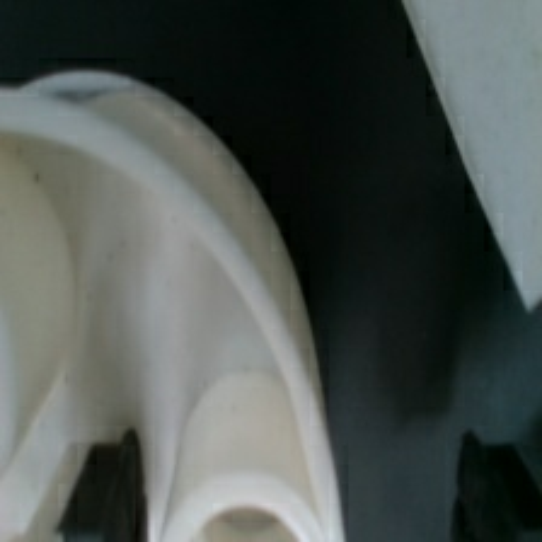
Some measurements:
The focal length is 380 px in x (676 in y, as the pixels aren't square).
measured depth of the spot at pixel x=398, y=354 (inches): 3.6
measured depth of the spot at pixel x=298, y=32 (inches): 3.0
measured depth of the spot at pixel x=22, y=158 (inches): 2.8
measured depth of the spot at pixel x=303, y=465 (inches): 2.6
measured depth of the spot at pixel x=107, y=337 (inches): 3.2
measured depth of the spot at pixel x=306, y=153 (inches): 3.2
